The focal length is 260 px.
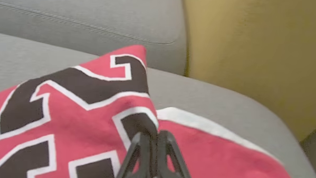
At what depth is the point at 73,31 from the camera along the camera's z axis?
0.434m

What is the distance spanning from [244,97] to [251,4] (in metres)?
0.139

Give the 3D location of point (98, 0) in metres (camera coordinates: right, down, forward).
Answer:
(-0.105, -0.155, 0.474)

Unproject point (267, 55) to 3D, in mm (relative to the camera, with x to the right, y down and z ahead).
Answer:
(172, -52, 422)

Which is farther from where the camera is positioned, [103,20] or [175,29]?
[175,29]

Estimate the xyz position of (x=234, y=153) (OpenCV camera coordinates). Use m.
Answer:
(0.064, 0.054, 0.214)

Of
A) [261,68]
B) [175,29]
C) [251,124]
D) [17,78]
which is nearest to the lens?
[17,78]

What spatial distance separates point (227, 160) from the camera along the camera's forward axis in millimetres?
208

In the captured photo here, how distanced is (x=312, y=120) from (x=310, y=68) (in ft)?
0.433

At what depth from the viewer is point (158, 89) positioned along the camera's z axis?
0.314m

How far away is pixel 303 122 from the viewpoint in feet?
1.667

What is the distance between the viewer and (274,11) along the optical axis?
38.6 centimetres

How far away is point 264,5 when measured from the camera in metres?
0.389

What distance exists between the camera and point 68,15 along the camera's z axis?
0.438m

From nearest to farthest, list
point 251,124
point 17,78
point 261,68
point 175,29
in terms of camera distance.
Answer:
point 17,78
point 251,124
point 261,68
point 175,29

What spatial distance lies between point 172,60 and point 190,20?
0.510ft

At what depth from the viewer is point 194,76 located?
51.8 centimetres

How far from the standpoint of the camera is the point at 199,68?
19.91 inches

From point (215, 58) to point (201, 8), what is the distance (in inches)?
5.54

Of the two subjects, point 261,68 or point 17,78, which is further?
point 261,68

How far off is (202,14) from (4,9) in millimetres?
355

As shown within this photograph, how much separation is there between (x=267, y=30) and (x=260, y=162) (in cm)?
24.9

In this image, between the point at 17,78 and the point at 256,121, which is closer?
the point at 17,78
